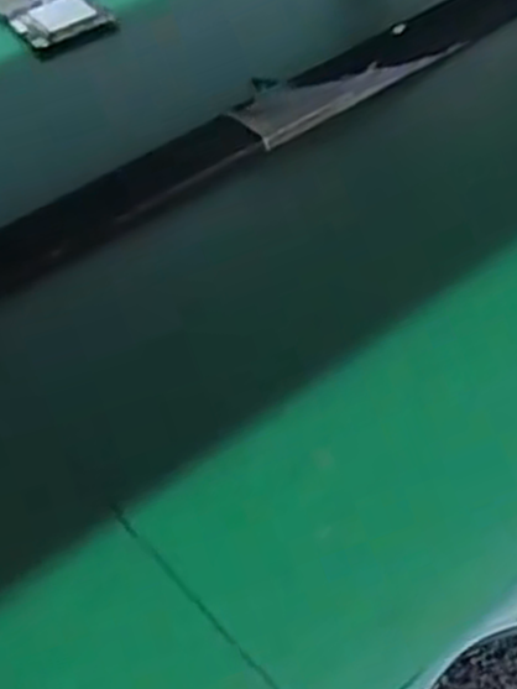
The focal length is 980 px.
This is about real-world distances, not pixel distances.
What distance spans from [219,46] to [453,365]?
51.7 centimetres

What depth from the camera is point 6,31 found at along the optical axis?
2.335 ft

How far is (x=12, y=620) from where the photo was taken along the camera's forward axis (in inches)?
16.57

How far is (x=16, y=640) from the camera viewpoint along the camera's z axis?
413mm

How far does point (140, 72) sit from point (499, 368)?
1.473ft

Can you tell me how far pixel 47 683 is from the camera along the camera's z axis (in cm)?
39.6

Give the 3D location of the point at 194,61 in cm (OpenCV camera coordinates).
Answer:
(-5.7, -25.4, 89.1)

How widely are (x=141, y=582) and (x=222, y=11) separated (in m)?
0.655

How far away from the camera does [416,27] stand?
0.687 meters

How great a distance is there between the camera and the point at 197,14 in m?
0.896

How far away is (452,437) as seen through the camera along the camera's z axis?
0.488 metres

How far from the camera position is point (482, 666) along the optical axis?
345mm

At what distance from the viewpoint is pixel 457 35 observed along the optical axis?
0.702m

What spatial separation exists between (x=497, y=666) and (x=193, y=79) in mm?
665

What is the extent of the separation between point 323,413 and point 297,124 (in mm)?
204

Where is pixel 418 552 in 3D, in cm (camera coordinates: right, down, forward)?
(7.3, 9.5, 44.4)

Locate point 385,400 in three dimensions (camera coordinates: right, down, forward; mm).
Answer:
(65, 29, 505)
